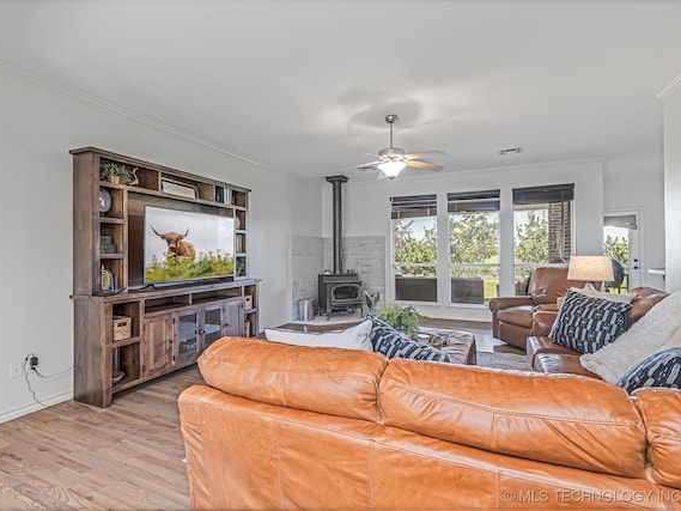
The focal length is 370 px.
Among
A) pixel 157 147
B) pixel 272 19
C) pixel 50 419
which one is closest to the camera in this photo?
pixel 272 19

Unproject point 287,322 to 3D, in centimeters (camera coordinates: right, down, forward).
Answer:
(-88, 112, 607)

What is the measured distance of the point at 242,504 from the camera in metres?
1.31

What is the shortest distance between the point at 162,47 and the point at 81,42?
1.64 ft

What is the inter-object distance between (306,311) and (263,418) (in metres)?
5.08

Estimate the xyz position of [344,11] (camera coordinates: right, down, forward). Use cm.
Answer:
(2, -140, 209)

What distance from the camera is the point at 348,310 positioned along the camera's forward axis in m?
6.81

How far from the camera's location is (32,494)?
1.83 metres

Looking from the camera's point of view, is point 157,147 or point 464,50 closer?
point 464,50

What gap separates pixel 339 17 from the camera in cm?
215

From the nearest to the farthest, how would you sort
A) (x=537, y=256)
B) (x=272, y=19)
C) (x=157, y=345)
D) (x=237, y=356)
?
(x=237, y=356)
(x=272, y=19)
(x=157, y=345)
(x=537, y=256)

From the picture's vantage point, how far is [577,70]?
2.82 metres

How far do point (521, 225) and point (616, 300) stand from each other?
3.57 meters

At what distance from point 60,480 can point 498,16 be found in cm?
357

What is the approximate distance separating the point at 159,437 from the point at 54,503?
0.64 metres

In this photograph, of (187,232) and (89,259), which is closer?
(89,259)

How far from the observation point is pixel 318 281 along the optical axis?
6727mm

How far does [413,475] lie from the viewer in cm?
104

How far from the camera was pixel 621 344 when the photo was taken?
7.73ft

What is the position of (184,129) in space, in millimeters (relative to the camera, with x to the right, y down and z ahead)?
(-1726, -1393, 4036)

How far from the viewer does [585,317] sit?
2.70 m

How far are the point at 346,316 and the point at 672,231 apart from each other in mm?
4614
